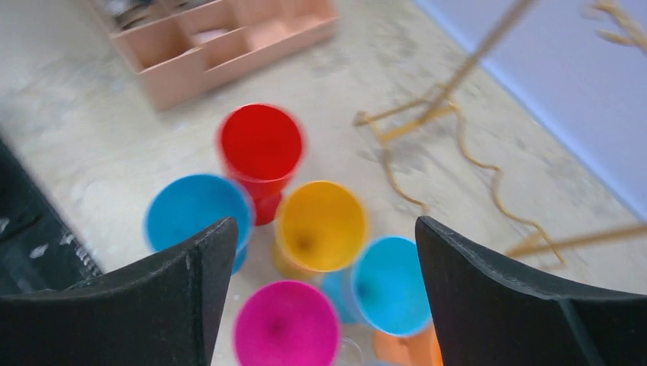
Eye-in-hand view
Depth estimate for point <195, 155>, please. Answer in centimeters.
46.0 cm.
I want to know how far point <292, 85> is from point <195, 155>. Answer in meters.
0.190 m.
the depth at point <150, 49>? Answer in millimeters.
432 mm.
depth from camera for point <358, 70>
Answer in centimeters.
57.5 cm.
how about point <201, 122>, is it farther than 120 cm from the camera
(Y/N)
N.
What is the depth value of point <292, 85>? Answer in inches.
21.0 in.
